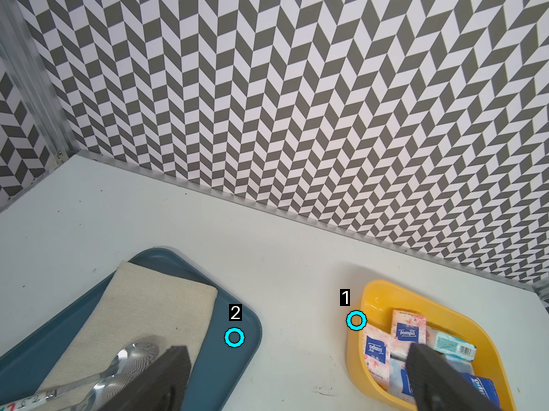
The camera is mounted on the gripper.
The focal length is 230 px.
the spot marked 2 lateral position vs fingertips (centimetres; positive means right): -7.0
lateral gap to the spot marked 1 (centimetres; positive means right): 11.4
